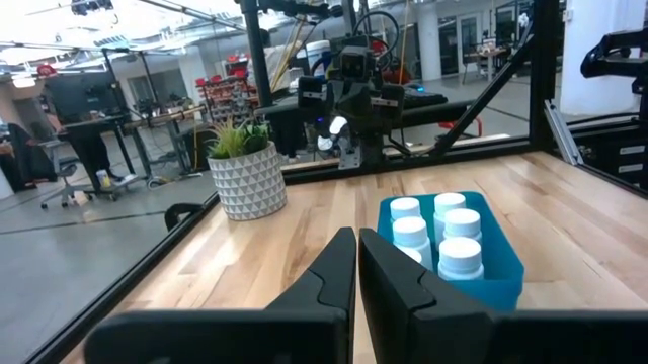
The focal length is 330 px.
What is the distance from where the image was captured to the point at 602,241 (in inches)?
13.12

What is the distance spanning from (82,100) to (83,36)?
2.961 ft

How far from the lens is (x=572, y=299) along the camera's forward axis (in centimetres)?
27.7

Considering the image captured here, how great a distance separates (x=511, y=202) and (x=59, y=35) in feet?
15.592

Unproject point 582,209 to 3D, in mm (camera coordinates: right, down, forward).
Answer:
(303, 30, 384)

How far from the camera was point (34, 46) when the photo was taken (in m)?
3.504

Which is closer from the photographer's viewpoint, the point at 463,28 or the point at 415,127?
the point at 415,127

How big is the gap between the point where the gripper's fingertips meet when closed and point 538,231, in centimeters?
34.4

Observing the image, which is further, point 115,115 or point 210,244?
point 115,115

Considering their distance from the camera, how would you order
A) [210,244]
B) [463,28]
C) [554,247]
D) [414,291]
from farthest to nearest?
[463,28], [210,244], [554,247], [414,291]

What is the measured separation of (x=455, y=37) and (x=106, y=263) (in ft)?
11.174

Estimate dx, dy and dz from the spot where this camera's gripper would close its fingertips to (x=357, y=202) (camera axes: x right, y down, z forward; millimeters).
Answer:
(37, 8, 383)

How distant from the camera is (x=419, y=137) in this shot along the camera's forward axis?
0.709m

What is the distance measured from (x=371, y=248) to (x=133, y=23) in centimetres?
453.9

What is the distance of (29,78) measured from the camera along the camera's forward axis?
3.484 meters

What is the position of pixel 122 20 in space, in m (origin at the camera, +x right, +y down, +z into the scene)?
(-2.274, -1.826, 3.604)

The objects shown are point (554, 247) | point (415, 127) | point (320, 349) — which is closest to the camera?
point (320, 349)

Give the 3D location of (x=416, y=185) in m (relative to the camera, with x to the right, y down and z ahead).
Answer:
(0.141, 0.001, 0.512)

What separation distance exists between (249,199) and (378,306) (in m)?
0.454

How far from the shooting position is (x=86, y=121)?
3.272 m

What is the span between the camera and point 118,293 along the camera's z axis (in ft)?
1.281

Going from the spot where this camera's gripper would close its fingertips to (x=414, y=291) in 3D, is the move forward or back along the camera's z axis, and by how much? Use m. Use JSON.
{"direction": "back", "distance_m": 0.045}

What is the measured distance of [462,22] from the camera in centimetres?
314.6

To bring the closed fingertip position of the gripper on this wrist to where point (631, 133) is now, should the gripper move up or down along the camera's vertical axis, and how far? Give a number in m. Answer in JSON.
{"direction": "up", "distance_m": 0.116}

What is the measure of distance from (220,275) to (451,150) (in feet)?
1.492

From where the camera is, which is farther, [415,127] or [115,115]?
[115,115]

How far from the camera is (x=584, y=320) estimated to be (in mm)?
35
